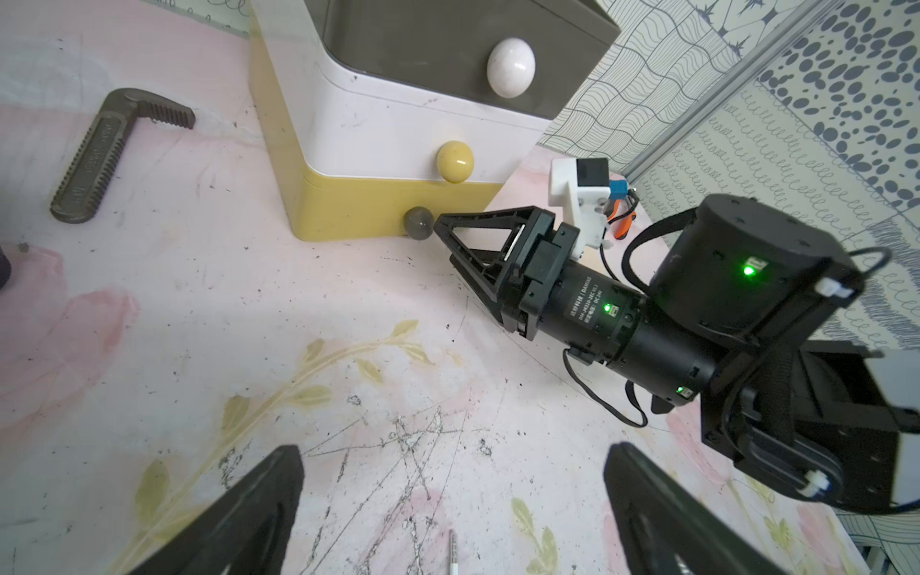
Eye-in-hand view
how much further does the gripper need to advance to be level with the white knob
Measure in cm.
15.6 cm from the fingertips.

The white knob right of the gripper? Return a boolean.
true

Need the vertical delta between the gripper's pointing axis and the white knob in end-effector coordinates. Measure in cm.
Approximately 10.8 cm up.

